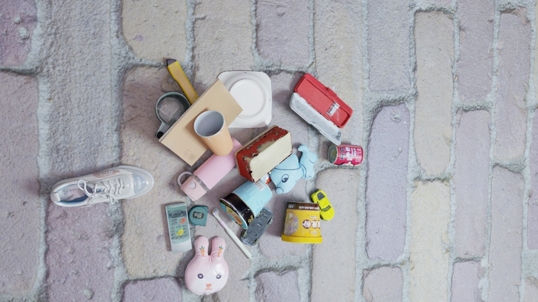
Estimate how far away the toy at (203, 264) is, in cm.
106.8
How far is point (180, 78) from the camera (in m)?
1.03
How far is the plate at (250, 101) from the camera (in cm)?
109.1
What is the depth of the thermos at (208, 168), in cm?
105.6
